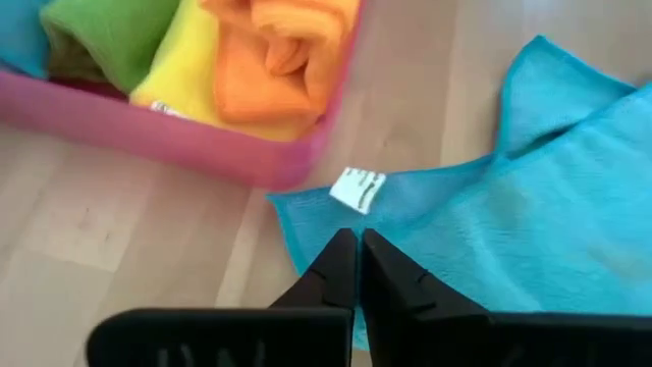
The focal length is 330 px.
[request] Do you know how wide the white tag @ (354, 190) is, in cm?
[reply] My estimate is 1.9 cm.
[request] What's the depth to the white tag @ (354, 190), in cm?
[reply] I'd estimate 16.4 cm.
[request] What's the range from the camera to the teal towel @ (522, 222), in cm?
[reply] The teal towel @ (522, 222) sits about 14.6 cm away.
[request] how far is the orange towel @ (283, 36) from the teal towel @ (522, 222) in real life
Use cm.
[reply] Roughly 12.9 cm.
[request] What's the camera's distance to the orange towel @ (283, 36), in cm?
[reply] 12.9 cm or so.
